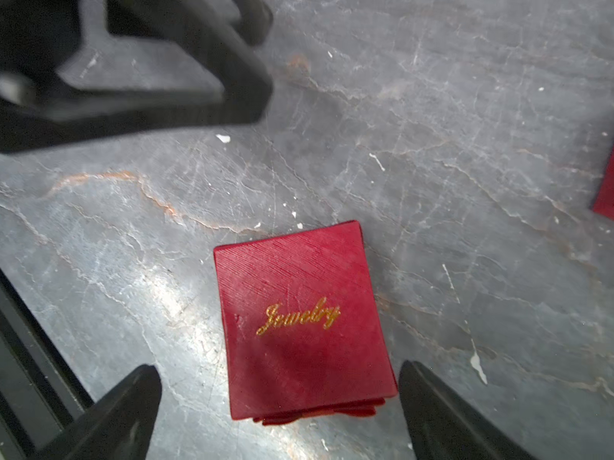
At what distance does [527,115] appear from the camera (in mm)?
196

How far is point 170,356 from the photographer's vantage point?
0.543 ft

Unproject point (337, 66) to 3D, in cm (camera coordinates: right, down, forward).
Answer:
(2.2, -12.0, 20.5)

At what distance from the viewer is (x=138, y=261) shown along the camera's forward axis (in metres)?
0.177

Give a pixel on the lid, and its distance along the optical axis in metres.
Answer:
(289, 270), 0.141 metres

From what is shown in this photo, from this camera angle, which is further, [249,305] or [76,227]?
[76,227]

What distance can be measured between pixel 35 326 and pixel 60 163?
4.71 inches

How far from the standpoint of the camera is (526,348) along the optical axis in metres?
0.169

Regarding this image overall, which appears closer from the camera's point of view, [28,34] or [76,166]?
[28,34]

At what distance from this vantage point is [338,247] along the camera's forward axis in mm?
143

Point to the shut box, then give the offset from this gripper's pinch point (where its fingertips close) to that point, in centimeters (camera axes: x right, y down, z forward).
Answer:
[301,318], offset (0.7, -0.7, 4.1)

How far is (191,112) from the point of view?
7.8cm

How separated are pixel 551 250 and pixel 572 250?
0.012m

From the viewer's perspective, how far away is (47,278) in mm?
174

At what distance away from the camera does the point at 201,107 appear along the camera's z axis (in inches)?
3.07

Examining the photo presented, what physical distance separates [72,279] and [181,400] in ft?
0.385

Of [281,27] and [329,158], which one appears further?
[281,27]

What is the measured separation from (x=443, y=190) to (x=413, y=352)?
101mm

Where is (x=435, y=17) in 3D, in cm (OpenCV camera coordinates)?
(9.8, -15.4, 21.1)
